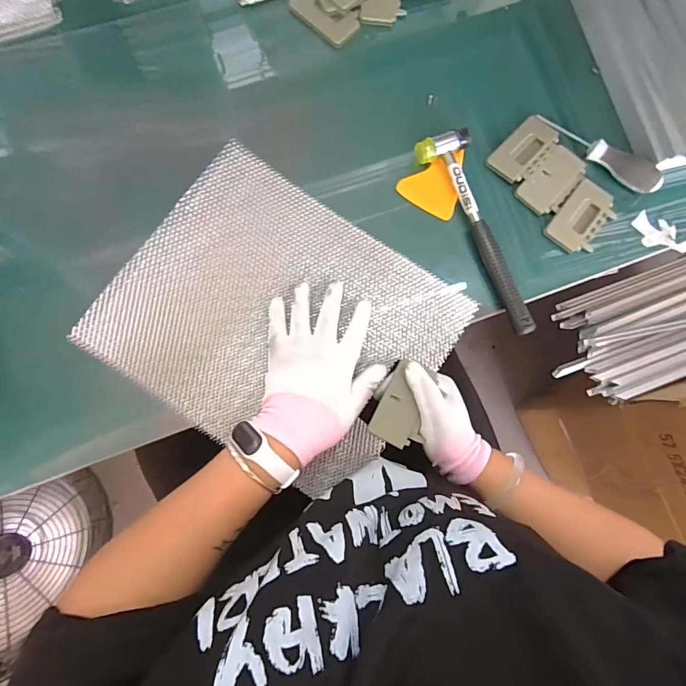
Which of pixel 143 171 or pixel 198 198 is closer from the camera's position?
pixel 198 198

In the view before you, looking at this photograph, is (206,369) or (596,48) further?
(596,48)

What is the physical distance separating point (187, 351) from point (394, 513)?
266 mm

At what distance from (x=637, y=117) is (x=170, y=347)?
59.2 centimetres

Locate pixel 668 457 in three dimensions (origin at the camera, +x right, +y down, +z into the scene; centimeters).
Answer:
(44.9, 15.8, 55.6)

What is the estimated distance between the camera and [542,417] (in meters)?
1.098

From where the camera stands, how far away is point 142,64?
1.897 feet

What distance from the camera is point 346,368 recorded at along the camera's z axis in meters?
0.410

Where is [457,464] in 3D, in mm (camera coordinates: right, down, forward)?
(113, 120, 398)

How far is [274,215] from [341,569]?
1.153 feet

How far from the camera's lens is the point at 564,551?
1.180ft

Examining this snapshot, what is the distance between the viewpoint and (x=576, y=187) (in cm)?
46.7

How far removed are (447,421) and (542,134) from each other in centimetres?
35.9

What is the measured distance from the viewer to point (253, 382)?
0.427 m

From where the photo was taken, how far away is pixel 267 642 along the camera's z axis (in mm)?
231

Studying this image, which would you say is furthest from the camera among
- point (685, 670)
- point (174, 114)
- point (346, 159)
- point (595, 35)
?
point (346, 159)

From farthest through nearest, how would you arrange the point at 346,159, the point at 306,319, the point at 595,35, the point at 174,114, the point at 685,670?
the point at 346,159
the point at 174,114
the point at 595,35
the point at 306,319
the point at 685,670

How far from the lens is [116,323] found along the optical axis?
16.20 inches

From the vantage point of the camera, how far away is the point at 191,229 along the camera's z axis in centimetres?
43.2

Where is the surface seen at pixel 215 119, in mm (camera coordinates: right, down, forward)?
(-221, -388, 700)

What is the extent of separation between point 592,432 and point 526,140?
0.495 m

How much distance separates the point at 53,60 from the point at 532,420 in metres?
1.235

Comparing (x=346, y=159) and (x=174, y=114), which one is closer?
(x=174, y=114)
